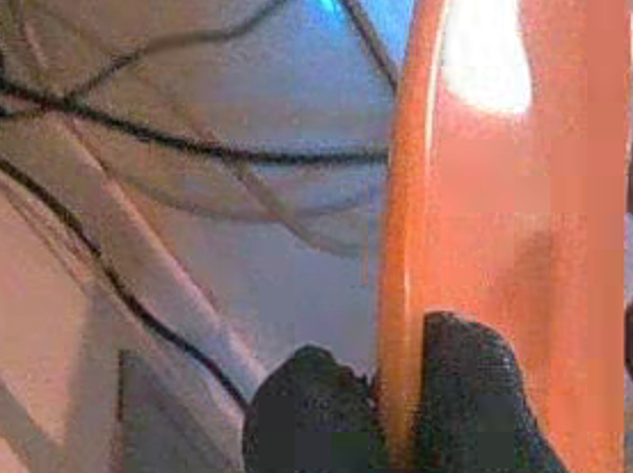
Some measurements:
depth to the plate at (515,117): 17.0cm
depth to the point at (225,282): 55.4cm
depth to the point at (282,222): 54.0cm
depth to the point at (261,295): 56.2cm
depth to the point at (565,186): 19.6cm
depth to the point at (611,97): 20.5cm
